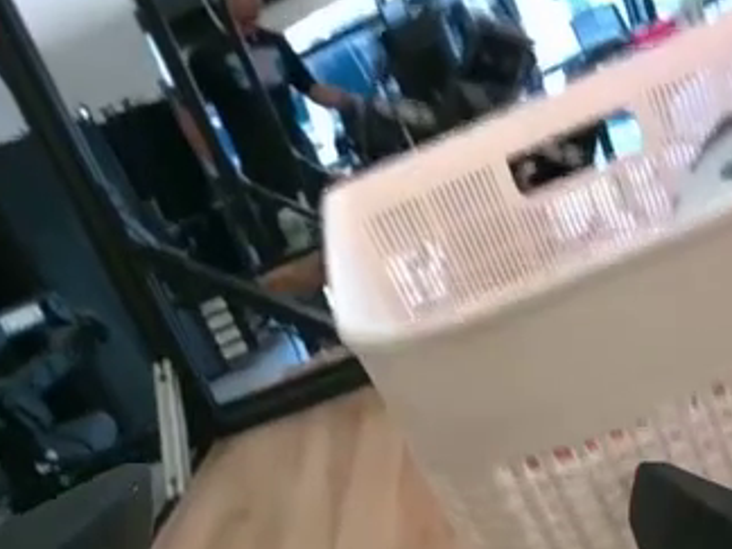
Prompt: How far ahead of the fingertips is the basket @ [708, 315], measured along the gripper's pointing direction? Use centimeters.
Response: Still 1.2cm.

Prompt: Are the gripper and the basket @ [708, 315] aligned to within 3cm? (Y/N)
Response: N.

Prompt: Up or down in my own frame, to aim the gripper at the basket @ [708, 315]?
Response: Shift up.

